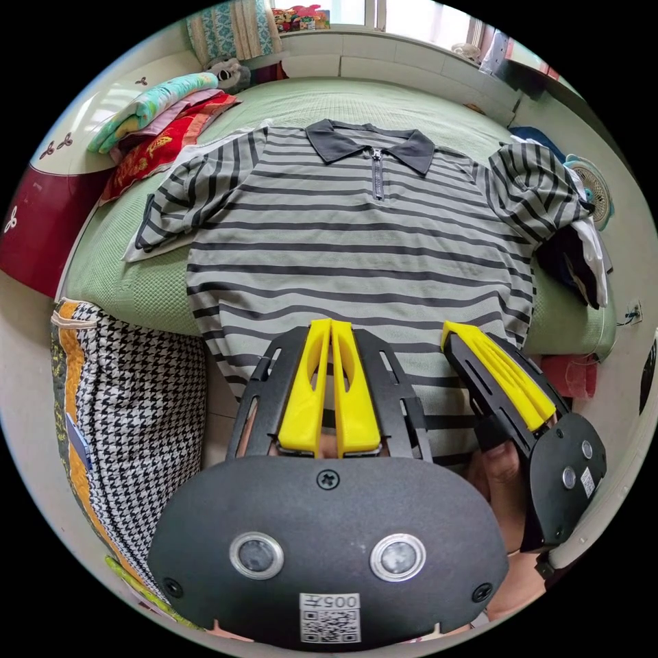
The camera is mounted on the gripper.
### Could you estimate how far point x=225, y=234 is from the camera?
about 0.259 metres

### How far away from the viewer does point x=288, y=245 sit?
about 0.263 metres

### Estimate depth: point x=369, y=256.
about 0.257 metres

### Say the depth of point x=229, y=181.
about 0.243 metres

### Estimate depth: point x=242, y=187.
about 0.258 metres

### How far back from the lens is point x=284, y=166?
about 0.280 metres

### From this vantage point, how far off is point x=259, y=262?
about 0.258 metres

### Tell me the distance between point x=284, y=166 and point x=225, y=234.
about 0.179 metres

